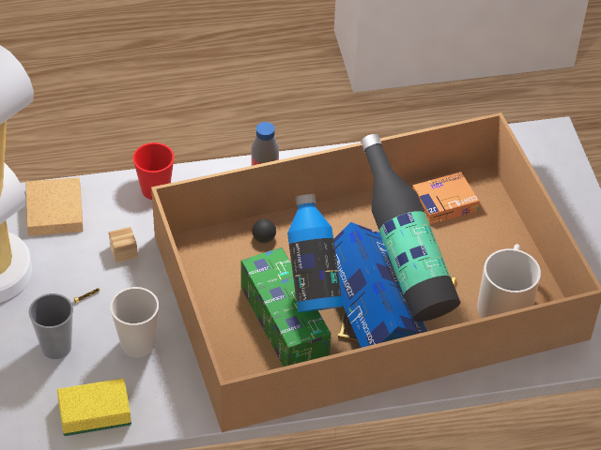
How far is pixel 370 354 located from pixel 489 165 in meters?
0.54

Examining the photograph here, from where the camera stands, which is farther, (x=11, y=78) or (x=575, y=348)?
(x=575, y=348)

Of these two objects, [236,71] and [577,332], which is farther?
[236,71]

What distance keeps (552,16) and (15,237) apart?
198.8 centimetres

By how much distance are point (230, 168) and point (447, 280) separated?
1.655 feet

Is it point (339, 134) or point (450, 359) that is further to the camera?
point (339, 134)

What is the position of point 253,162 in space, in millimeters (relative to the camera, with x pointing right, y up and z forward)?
(-78, 103, 2547)

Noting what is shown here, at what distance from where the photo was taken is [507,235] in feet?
8.39

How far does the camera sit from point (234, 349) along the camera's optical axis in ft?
7.83

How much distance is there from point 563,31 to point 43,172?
140.5 centimetres

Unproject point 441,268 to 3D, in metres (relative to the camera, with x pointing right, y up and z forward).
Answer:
(0.212, -0.066, 2.323)

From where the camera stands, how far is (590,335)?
2412 mm

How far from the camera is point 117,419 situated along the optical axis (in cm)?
227.5

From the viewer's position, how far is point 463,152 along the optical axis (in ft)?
8.59

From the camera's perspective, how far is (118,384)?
2302mm

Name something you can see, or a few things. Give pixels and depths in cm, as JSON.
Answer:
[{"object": "bottle", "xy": [313, 259], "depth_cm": 229.3}, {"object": "mug", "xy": [509, 277], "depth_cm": 246.0}]

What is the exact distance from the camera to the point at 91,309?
7.987 ft

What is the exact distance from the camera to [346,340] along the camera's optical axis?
2404 mm
